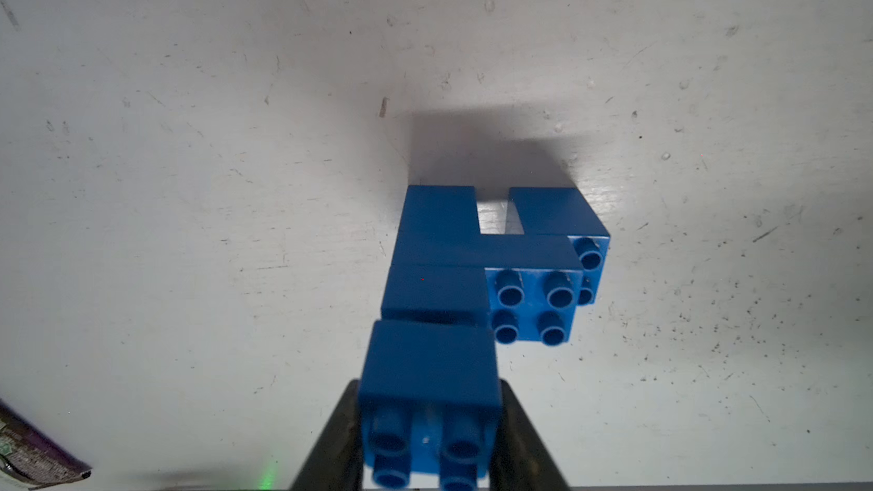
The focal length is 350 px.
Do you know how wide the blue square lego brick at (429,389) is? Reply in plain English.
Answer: 3.1 centimeters wide.
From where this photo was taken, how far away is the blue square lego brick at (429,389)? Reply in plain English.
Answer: 7.7 centimeters.
